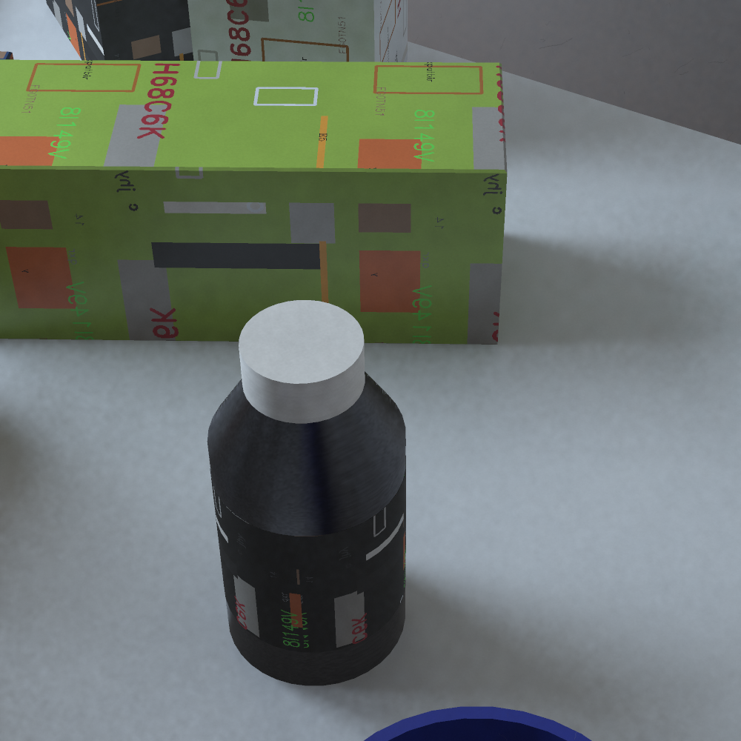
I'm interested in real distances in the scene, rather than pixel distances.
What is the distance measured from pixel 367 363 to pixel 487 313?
4.3 cm

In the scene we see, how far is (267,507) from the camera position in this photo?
0.39 metres

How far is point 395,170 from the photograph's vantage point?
48.6 cm

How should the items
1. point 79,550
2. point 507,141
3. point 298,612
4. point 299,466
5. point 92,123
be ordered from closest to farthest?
point 299,466, point 298,612, point 79,550, point 92,123, point 507,141

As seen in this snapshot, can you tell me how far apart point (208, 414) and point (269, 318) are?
0.13 meters

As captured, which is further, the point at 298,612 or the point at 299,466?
the point at 298,612

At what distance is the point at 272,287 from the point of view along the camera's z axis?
519 millimetres

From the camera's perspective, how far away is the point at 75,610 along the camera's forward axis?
1.489 feet

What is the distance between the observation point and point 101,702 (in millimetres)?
431

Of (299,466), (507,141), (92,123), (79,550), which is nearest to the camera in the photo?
(299,466)

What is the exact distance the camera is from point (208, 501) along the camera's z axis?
0.48 metres

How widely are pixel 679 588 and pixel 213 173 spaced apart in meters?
0.19

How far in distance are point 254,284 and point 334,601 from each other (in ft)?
0.47

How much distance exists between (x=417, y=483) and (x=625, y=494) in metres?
0.06

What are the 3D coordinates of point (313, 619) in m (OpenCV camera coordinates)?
(-0.015, 0.064, 0.414)

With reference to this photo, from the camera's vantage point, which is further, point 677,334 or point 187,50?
point 187,50

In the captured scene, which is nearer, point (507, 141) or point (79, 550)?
point (79, 550)

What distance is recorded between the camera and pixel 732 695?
43.0 cm

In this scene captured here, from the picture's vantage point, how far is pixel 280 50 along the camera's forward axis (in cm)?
58.7

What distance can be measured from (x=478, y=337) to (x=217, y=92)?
0.385 ft

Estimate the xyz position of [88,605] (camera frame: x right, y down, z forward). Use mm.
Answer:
(-80, 67, 455)

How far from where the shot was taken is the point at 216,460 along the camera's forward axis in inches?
15.55

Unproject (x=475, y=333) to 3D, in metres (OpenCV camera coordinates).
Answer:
(0.035, -0.012, 0.530)
